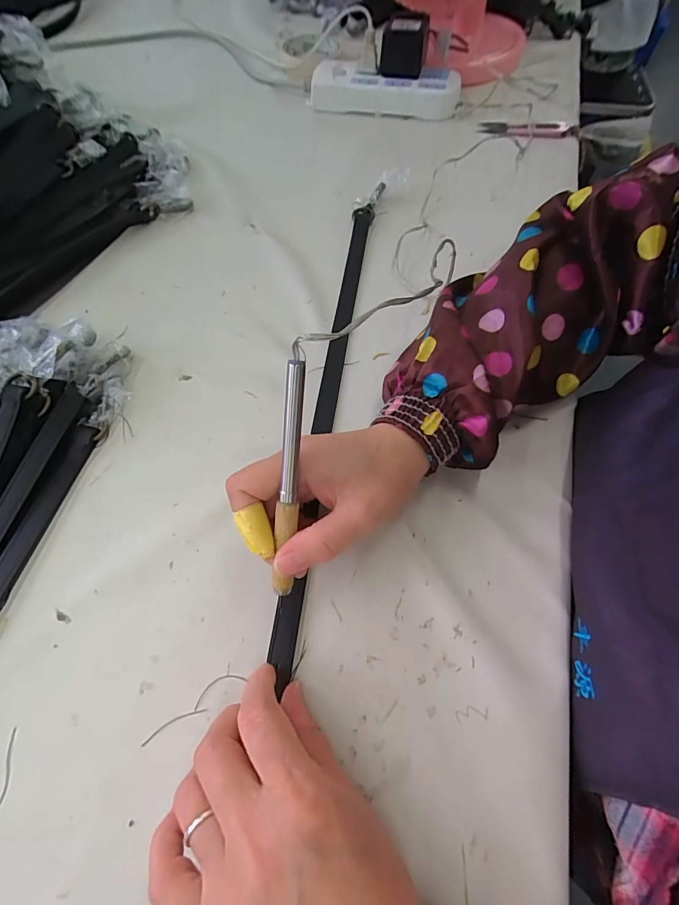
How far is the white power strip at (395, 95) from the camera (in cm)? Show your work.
Opposite edges: (310, 84), (459, 97)
Physical size ~ 18.6 cm
Size in the image = sqrt((459 - 310)**2 + (97 - 84)**2) = 150 px
Focal length ~ 410 px
Depth = focal length * physical size / size in the image = 410 * 18.6 / 150 = 50.8 cm
